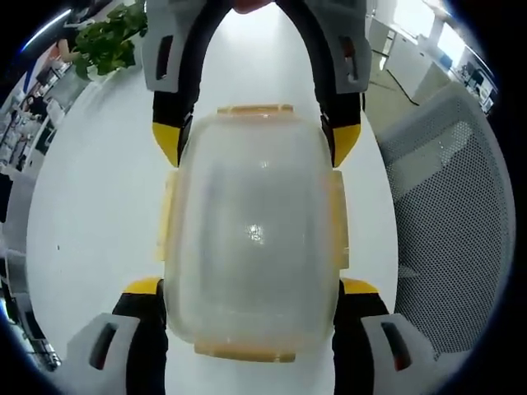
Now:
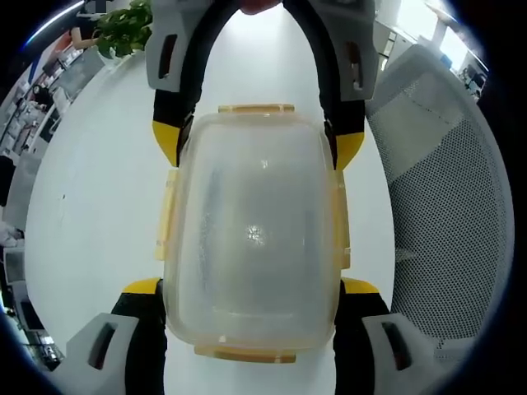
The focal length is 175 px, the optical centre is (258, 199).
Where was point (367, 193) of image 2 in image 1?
[376, 281]
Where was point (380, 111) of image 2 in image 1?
[402, 162]
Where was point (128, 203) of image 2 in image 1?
[126, 284]
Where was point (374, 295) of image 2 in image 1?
on the gripper
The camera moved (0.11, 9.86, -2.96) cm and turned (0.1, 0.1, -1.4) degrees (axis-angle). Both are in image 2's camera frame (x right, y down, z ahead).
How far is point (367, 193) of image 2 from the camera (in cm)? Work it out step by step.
Match in image 1: (376, 281)
Lens distortion: too large to triangulate
Depth by eye ≈ 17.1 cm
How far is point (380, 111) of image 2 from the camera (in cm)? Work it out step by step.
Match in image 1: (402, 162)
Lens distortion: too large to triangulate
Depth by eye ≈ 20.7 cm
